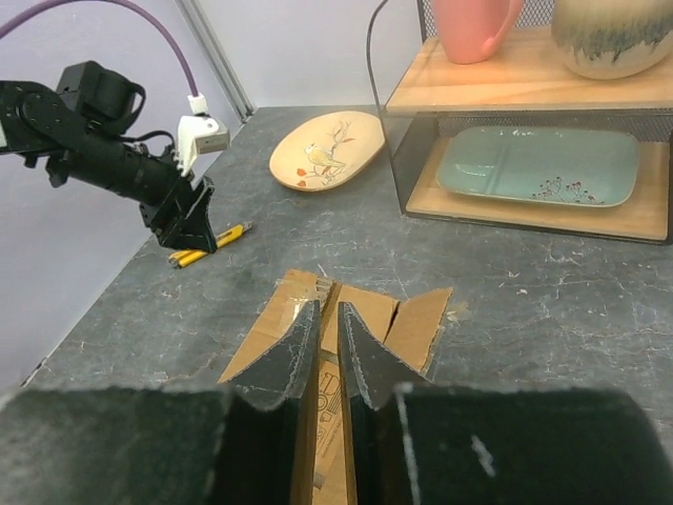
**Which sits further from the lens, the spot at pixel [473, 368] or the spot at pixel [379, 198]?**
the spot at pixel [379, 198]

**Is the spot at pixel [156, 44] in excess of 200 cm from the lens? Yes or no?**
no

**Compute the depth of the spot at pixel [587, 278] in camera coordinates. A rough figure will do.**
43 cm

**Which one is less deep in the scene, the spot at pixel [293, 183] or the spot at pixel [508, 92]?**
the spot at pixel [508, 92]

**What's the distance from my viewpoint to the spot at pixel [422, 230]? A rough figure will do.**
54 cm

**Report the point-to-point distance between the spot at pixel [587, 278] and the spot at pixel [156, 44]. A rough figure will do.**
79 cm

